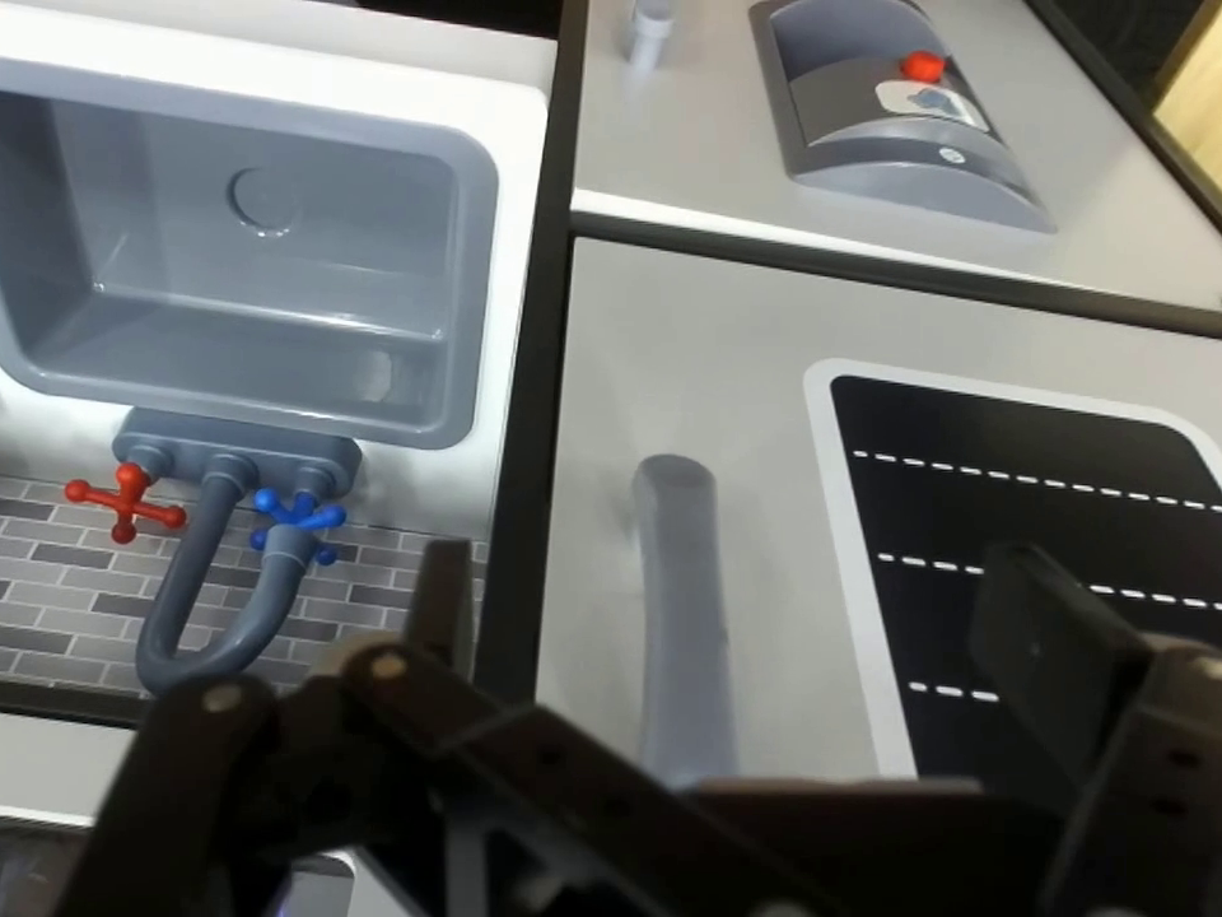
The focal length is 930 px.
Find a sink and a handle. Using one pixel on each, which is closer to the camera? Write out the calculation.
Sink: at (225, 280), depth ≈ 53.8 cm
Handle: at (684, 624), depth ≈ 18.6 cm
Compare the depths: 18.6 < 53.8
Closer to the camera: handle
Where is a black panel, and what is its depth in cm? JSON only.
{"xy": [1091, 526], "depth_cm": 25.7}
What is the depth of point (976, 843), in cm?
8.9
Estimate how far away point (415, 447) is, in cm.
51.6
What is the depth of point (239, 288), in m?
0.54
